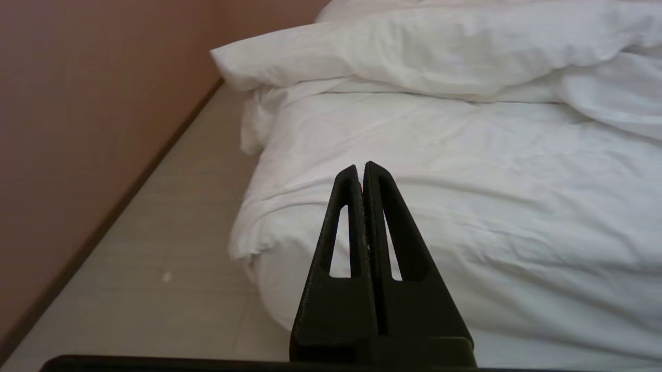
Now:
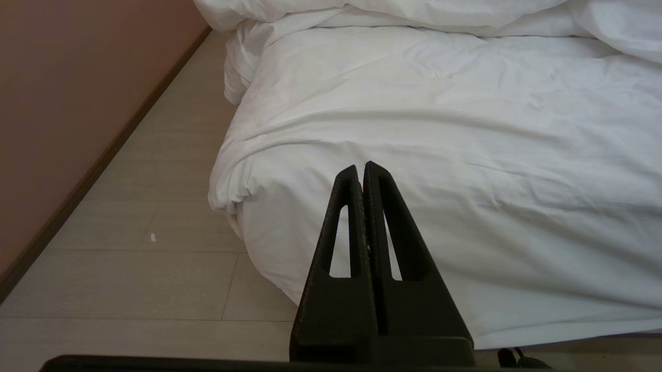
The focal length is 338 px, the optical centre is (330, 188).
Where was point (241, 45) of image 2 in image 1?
[258, 105]
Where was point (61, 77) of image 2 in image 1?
[92, 127]
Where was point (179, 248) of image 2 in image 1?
[192, 288]
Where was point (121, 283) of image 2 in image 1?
[135, 322]
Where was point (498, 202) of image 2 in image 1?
[485, 258]
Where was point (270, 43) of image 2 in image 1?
[285, 105]
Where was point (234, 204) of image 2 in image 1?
[252, 256]
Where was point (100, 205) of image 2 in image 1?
[118, 245]
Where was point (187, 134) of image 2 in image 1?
[202, 176]
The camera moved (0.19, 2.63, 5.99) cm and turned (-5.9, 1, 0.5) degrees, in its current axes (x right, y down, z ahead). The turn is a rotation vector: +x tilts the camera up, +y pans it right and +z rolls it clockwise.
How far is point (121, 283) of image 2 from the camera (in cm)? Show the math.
Match in image 1: (135, 322)
Lens distortion: small
Without the rotation = (135, 322) rotated by (5.9, -1, -0.5) degrees = (135, 286)
Parallax in x = 135 − 121 = 14 px
Pixels from centre = 135 − 330 = -195 px
Depth = (focal length × move right − pixels from centre × move ahead) / parallax = (338 × 0.19 − (-195) × 5.99) / 14 = (64.22 − (-1168.05)) / 14 = 1232.27 / 14 = 88.0 cm
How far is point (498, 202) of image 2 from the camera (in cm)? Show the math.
Match in image 1: (485, 258)
Lens distortion: small
Without the rotation = (485, 258) rotated by (5.9, -1, -0.5) degrees = (476, 221)
Parallax in x = 476 − 498 = -22 px
Pixels from centre = 476 − 330 = 146 px
Depth = (focal length × move right − pixels from centre × move ahead) / parallax = (338 × 0.19 − 146 × 5.99) / (-22) = (64.22 − 874.54) / (-22) = -810.32 / (-22) = 36.8 cm
